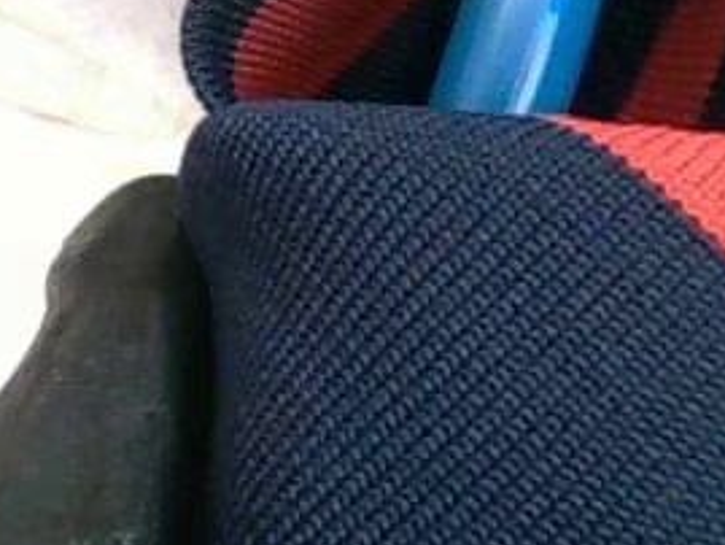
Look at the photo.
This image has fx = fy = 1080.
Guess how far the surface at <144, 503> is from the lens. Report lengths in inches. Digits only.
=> 2.4
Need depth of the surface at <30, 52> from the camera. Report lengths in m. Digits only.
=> 1.000
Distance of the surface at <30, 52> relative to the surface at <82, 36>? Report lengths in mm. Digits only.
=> 51
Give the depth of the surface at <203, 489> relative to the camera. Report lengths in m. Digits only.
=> 0.064
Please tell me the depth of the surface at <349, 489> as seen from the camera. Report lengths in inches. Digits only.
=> 2.3
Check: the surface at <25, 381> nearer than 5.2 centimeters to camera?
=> No.
